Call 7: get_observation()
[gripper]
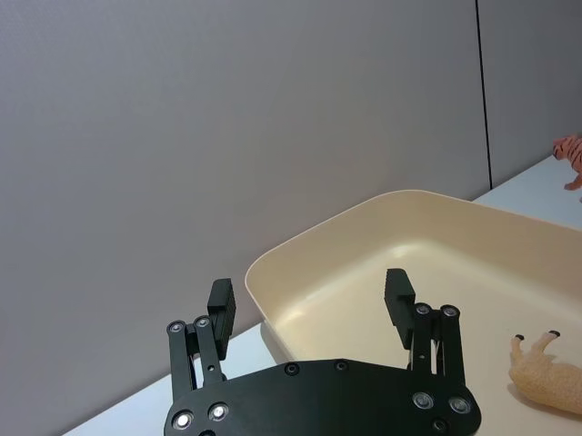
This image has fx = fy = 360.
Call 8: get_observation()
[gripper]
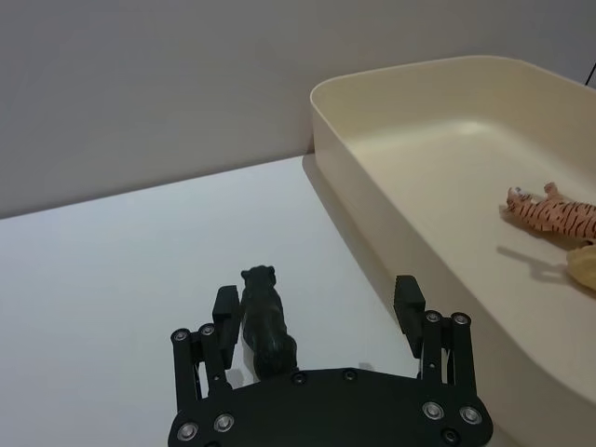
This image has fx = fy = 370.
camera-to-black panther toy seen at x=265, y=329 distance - 18.4 centimeters.
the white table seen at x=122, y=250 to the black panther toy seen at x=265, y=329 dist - 17.5 centimeters.
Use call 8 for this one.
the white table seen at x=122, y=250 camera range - 29.9 centimeters.
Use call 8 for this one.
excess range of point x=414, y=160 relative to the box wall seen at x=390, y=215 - 15.8 centimeters.
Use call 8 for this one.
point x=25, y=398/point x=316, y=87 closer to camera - Point x=25, y=398.
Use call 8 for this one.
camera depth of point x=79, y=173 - 33.6 centimeters.
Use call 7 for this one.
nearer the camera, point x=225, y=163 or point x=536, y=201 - Point x=225, y=163.
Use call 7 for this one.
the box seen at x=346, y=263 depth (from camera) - 43.9 centimeters.
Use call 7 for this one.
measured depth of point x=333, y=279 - 43.1 centimeters.
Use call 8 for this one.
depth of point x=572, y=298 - 25.9 centimeters.
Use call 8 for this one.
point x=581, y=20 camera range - 42.1 centimeters.
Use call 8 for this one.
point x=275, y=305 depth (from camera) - 20.2 centimeters.
